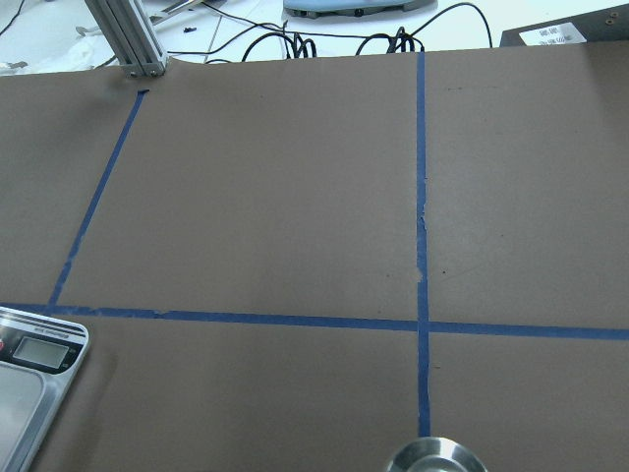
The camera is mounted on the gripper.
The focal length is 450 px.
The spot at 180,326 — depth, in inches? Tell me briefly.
Roughly 18.0 inches from the viewpoint.

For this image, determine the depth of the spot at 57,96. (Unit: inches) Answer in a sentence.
The spot at 57,96 sits about 27.4 inches away.

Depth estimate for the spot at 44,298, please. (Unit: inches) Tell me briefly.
Somewhere near 19.7 inches.

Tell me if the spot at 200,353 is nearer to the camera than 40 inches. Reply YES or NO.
YES.

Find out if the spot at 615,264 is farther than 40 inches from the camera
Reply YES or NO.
NO.

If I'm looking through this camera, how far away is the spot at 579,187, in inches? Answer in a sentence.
The spot at 579,187 sits about 18.9 inches away.

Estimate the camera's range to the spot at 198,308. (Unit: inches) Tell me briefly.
Close to 18.4 inches.

